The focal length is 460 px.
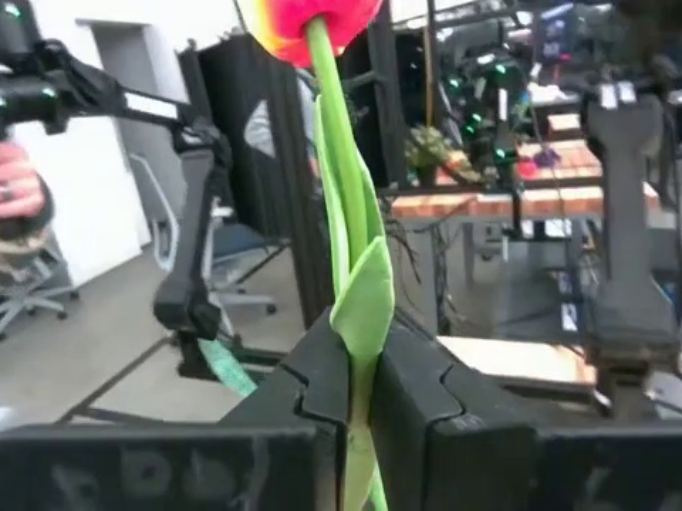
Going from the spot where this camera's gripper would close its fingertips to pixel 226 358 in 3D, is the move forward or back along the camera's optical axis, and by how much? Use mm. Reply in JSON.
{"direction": "forward", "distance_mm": 270}

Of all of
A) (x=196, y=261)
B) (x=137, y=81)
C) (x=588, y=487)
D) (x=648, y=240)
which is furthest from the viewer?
(x=137, y=81)

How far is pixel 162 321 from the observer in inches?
28.02

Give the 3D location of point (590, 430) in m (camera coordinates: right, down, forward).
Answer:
(0.019, 0.013, 0.036)

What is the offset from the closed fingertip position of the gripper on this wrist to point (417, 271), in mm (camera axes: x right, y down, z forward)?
(273, 42, 1619)

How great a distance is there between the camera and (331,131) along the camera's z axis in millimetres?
96

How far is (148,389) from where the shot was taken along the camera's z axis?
7.284 feet

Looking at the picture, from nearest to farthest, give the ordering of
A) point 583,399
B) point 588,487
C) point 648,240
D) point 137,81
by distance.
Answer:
1. point 588,487
2. point 648,240
3. point 583,399
4. point 137,81

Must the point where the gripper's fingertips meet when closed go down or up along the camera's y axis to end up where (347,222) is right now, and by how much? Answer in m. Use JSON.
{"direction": "up", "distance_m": 0.025}

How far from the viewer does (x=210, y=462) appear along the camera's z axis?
3.3 cm

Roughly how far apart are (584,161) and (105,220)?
144.35 inches

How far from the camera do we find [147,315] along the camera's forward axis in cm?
302.4

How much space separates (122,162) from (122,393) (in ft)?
8.50

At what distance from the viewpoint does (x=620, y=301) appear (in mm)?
488

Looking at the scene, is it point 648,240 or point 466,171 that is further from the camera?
point 466,171

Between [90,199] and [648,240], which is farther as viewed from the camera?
[90,199]

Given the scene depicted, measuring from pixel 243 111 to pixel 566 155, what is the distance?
8.308 ft

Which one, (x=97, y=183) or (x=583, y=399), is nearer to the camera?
(x=583, y=399)

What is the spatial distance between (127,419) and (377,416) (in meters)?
2.26

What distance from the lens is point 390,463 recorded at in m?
0.08

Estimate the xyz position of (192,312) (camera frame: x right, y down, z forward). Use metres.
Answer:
(-0.226, 0.087, 0.695)

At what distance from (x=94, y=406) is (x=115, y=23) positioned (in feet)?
11.89

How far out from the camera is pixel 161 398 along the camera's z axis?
2141mm

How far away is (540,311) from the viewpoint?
6.634 ft

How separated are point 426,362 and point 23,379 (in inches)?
120.75

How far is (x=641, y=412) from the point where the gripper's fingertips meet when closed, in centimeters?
53.4

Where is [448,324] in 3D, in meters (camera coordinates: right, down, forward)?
(0.405, 0.261, 1.780)
